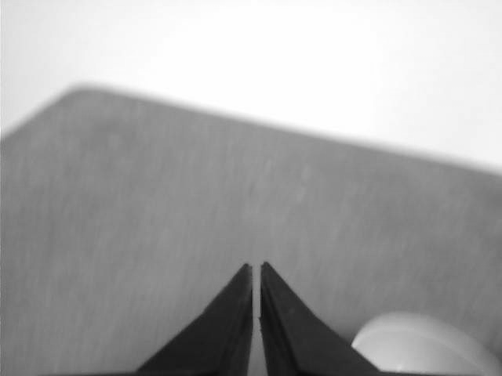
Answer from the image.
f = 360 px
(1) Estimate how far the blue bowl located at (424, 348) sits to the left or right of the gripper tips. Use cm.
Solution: 14 right
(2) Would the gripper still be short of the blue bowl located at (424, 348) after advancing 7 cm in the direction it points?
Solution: yes
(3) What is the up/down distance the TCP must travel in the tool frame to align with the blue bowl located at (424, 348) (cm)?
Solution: 16 down
